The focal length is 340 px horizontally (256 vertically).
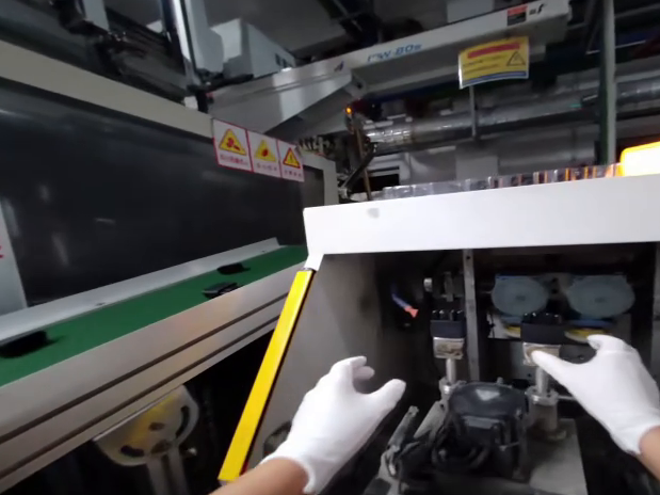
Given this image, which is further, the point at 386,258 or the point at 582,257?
the point at 386,258

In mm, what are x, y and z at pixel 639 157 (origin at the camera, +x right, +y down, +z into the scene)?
(370, -148, 355)

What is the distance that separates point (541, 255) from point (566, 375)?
1.825ft

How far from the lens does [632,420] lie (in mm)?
219

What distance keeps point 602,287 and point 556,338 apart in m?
0.183

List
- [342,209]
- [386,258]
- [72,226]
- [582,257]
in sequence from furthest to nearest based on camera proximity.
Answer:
[72,226] → [386,258] → [582,257] → [342,209]

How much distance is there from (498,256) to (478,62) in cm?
117.9

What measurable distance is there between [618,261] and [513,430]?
0.524 metres

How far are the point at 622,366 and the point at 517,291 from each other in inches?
9.94

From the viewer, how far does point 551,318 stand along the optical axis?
1.226 feet

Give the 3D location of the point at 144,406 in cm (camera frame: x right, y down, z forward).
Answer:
(-22.9, 26.8, 46.4)

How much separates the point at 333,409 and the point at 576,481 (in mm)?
313

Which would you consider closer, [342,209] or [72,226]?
[342,209]

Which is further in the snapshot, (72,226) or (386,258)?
(72,226)

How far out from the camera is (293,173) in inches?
59.41

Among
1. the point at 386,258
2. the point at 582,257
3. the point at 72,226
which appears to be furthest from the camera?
the point at 72,226

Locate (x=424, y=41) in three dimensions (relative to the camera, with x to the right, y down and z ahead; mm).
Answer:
(416, -1173, 1533)

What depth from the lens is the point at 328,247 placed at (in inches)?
23.03

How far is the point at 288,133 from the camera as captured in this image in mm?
2183

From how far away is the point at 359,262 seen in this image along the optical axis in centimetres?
74.7

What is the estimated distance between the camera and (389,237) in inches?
20.75

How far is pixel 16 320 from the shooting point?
774 millimetres

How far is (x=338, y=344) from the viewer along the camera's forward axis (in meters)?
0.665
